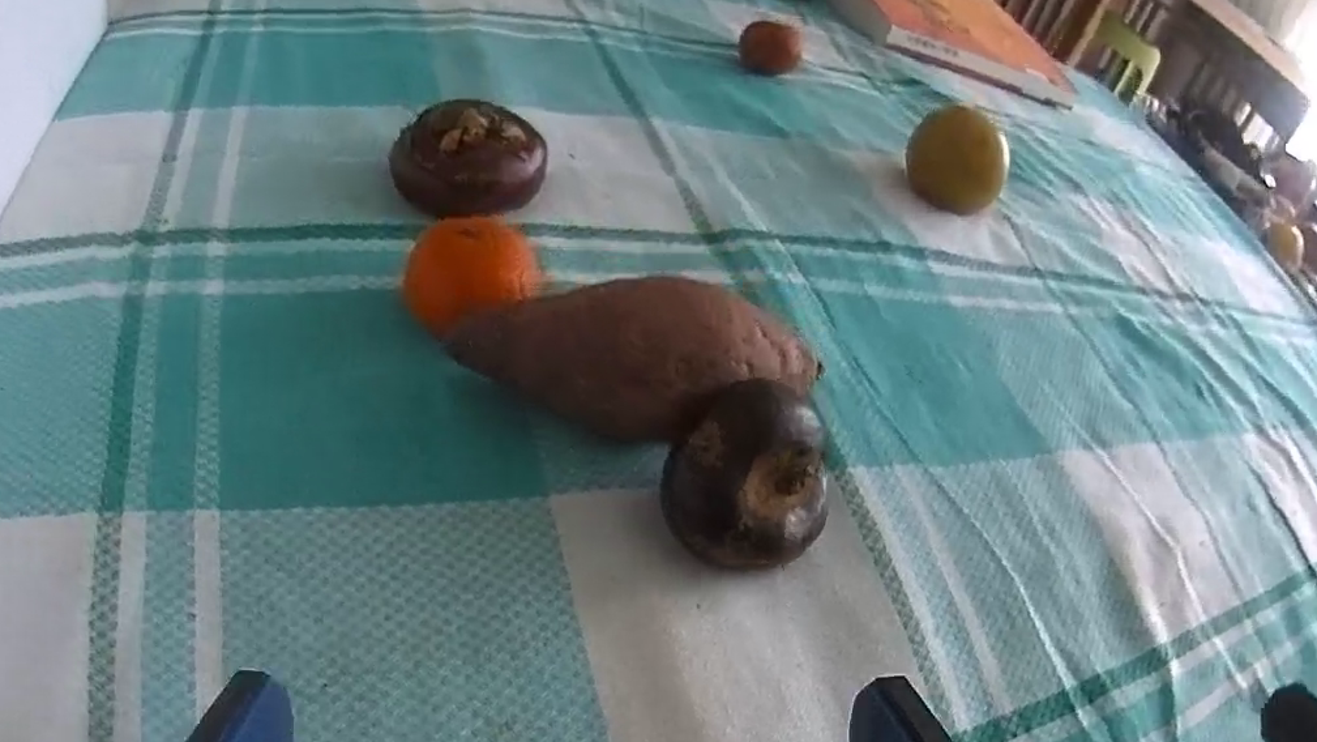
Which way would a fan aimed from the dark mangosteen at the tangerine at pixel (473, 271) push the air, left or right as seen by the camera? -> Left.
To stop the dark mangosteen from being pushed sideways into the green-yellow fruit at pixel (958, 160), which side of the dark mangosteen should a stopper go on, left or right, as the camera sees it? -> Right.
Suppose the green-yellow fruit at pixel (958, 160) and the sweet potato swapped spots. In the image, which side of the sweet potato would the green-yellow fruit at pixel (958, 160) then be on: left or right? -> Left.
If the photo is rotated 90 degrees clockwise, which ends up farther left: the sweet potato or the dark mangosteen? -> The dark mangosteen.
